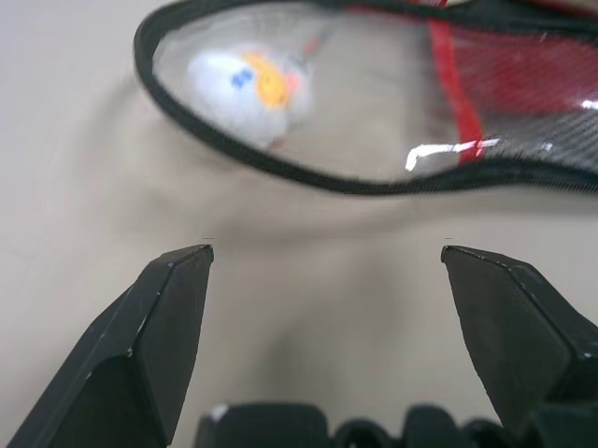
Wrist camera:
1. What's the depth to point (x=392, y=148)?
18.7 centimetres.
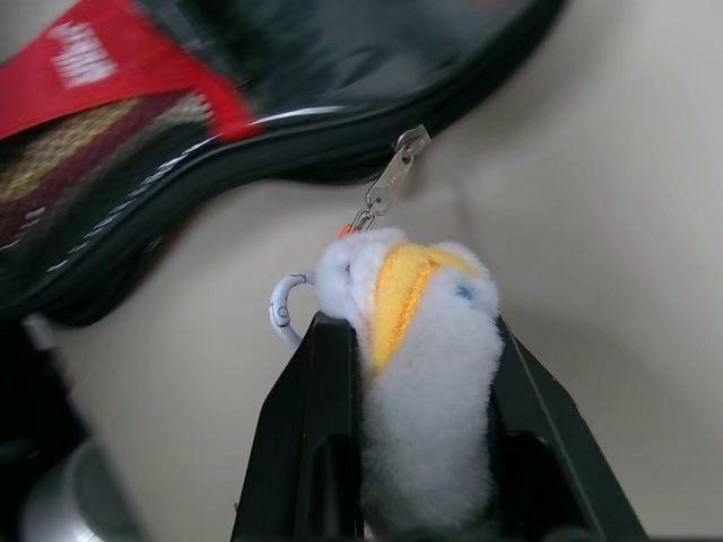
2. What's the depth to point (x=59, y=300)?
18.3 centimetres.
